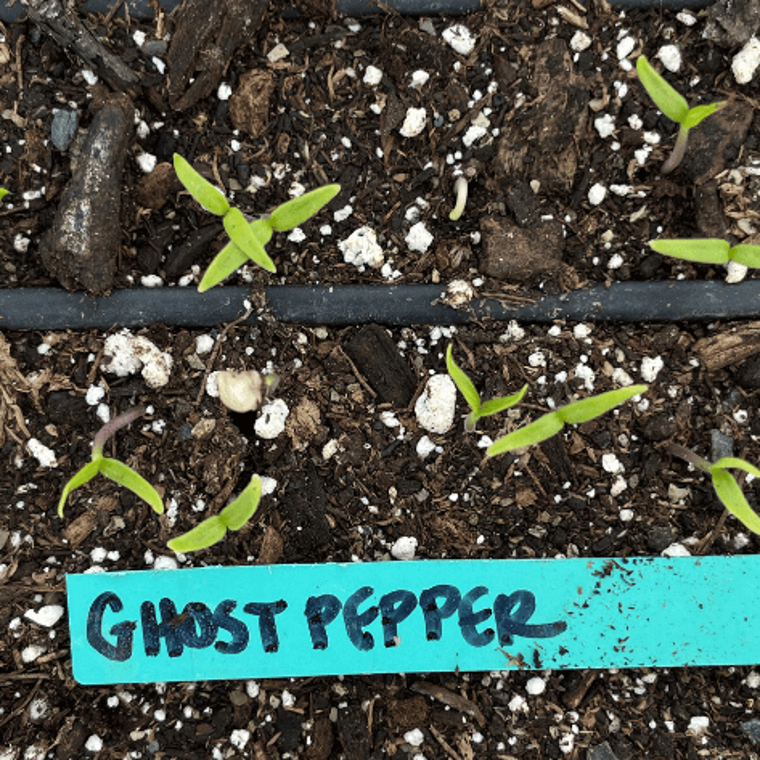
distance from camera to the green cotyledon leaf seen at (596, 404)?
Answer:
approximately 130 millimeters
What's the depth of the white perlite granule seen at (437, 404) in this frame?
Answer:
approximately 146 millimeters
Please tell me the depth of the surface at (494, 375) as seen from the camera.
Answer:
approximately 148 millimeters
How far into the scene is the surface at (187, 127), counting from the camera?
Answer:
approximately 148 millimeters
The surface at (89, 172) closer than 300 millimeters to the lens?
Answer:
yes
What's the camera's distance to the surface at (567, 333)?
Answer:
approximately 148 millimeters
